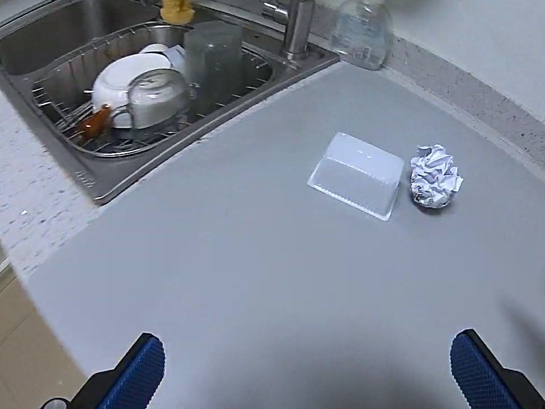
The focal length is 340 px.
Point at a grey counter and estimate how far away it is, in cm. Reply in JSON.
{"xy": [282, 280], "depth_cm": 24.8}
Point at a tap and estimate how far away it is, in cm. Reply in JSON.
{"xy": [299, 17], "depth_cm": 39.8}
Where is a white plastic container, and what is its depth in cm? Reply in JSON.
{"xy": [357, 174], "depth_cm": 28.0}
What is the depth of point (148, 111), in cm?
36.1
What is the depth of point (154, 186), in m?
0.28
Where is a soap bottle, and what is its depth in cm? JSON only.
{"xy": [361, 26], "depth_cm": 41.2}
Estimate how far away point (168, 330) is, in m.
0.21
